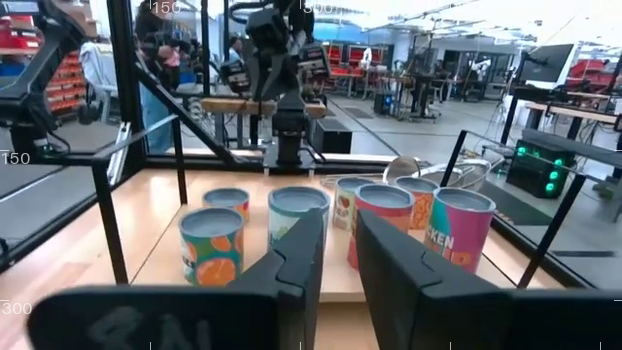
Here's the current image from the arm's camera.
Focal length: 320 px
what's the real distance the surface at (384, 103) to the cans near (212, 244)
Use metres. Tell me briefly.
Somewhere around 4.38m.
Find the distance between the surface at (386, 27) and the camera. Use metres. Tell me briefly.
Roughly 4.19m.
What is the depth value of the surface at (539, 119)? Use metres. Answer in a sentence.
The surface at (539, 119) sits about 3.00m away.
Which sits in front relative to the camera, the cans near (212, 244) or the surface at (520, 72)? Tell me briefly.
Looks like the cans near (212, 244).
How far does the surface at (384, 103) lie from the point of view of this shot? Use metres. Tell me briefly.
Looks like 4.39m.
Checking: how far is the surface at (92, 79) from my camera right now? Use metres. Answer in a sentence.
It's roughly 2.69m from the lens.
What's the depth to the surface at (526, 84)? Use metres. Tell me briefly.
Maybe 3.05m.
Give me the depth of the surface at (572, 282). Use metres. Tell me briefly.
0.43m.
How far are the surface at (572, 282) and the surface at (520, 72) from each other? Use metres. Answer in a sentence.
It comes to 3.42m.
